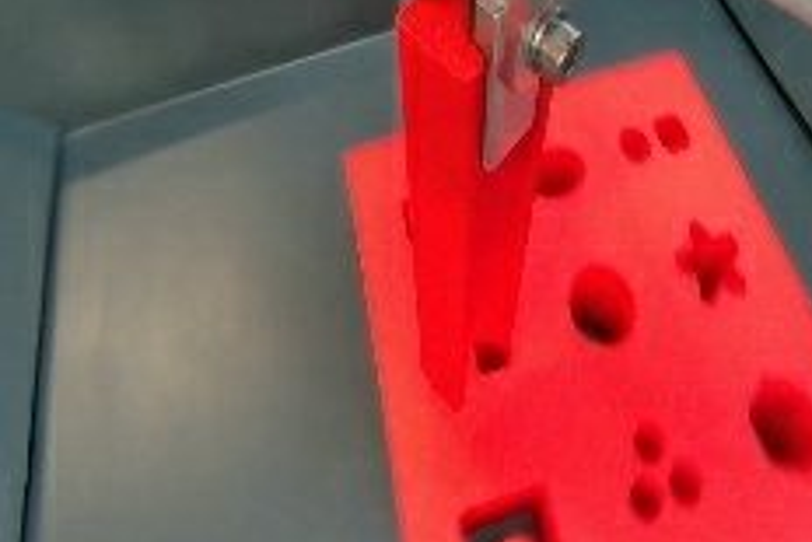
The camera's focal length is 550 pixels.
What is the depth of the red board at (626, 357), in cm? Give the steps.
Actual size: about 22.6 cm
Endpoints: (389, 431), (807, 301)
Size in pixels = sqrt((807 - 389)^2 + (431 - 301)^2) = 438 px
Depth = focal length * actual size / size in pixels = 550 * 22.6 / 438 = 28.4 cm
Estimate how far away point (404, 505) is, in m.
0.254
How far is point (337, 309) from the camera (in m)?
0.350
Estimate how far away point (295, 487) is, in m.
0.306
